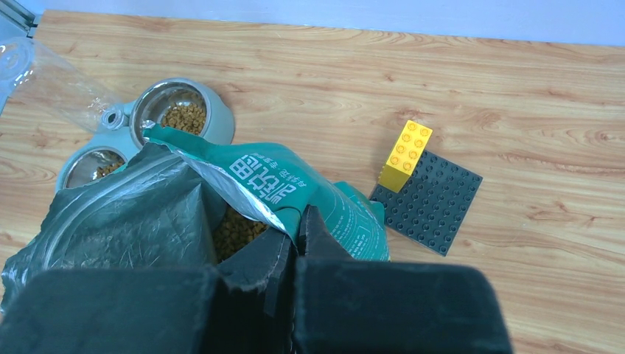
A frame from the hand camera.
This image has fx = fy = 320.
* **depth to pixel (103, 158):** 19.8 in
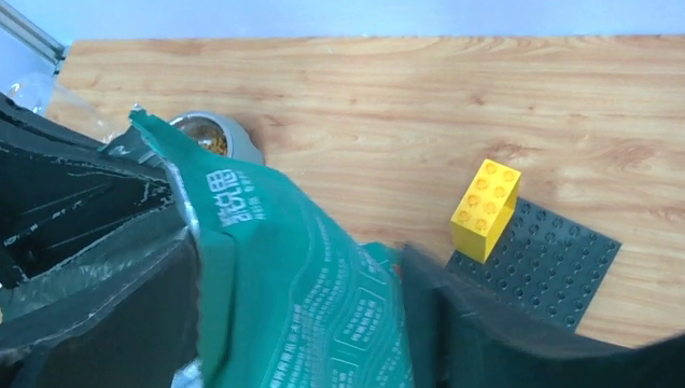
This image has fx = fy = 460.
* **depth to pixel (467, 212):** 15.6 in
